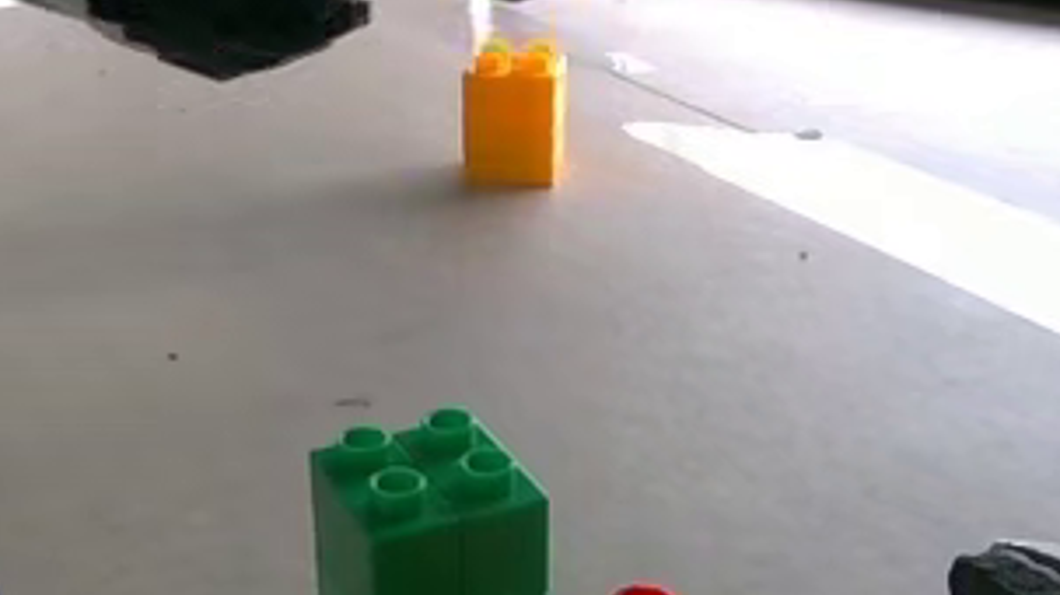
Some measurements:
### Turn the image upside down: which of the green cube at 432,523 or the yellow cube at 516,92 would now appear lower? Answer in JSON.
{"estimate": "the yellow cube"}

### Dragging both straight at the camera, does the yellow cube at 516,92 reach it before the green cube at 432,523? Answer in JSON.
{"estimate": "no"}

